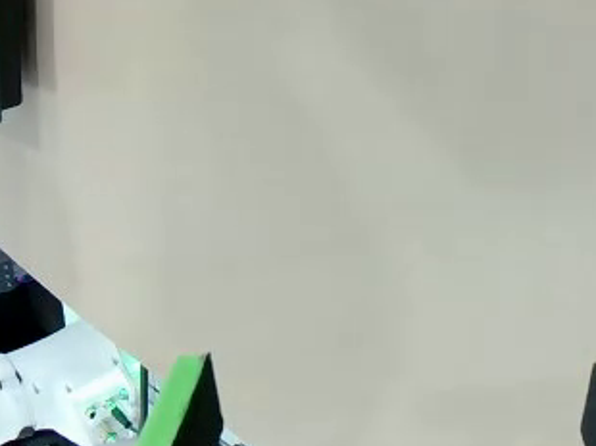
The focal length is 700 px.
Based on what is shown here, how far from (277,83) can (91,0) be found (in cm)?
21.8

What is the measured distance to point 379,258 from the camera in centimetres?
33.4

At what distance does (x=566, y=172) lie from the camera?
0.250 metres

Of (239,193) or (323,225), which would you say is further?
(239,193)

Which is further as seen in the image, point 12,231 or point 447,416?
point 12,231

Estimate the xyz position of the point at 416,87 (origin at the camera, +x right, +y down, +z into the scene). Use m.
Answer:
(0.051, -0.059, 0.293)

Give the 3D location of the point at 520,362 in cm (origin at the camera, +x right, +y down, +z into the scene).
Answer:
(9.5, 6.2, 28.8)

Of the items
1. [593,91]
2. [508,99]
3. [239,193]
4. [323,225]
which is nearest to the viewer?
[593,91]

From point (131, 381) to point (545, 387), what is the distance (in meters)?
0.714

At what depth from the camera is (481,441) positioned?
1.035ft

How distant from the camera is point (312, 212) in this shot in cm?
36.2

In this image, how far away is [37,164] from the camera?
63.6 centimetres

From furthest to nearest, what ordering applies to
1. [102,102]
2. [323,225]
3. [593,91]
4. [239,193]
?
1. [102,102]
2. [239,193]
3. [323,225]
4. [593,91]

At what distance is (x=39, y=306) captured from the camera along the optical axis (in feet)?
8.418

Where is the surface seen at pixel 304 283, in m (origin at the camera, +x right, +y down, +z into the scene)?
(0.003, 0.033, 0.381)

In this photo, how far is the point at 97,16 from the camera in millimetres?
487

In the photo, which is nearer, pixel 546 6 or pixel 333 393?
pixel 546 6

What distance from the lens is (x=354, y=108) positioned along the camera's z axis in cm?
32.2

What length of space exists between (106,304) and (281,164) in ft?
0.945

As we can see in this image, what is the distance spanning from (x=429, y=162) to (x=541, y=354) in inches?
3.80

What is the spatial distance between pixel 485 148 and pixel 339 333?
0.467ft

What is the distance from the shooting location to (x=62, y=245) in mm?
636

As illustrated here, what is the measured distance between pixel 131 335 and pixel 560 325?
1.277ft
